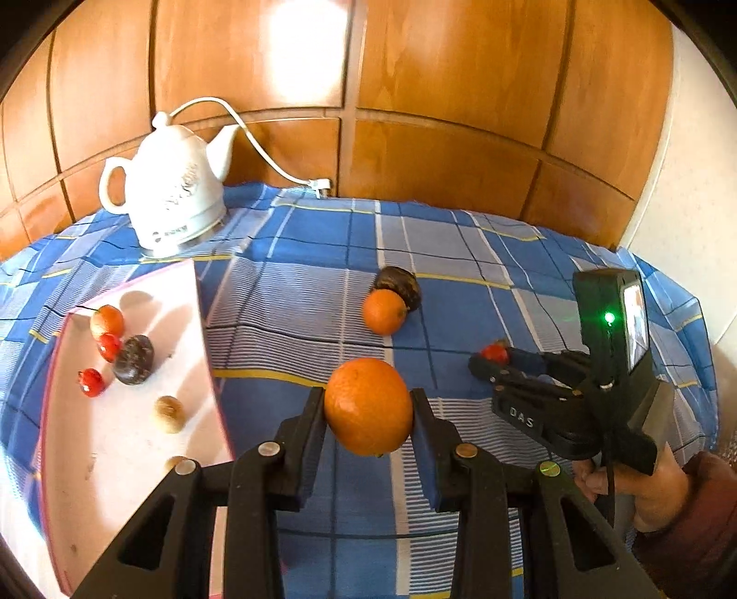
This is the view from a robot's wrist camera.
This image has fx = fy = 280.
- Which sits further from the lens, the point at (579, 152) or the point at (303, 443)?
- The point at (579, 152)
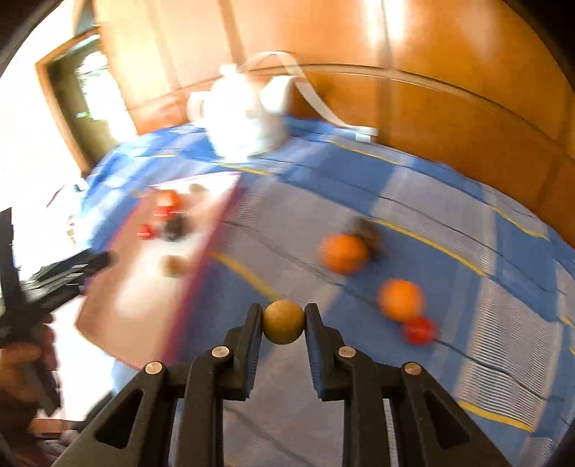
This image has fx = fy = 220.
- Which sits further from the lens, the point at (385, 394) or the point at (99, 189)?
- The point at (99, 189)
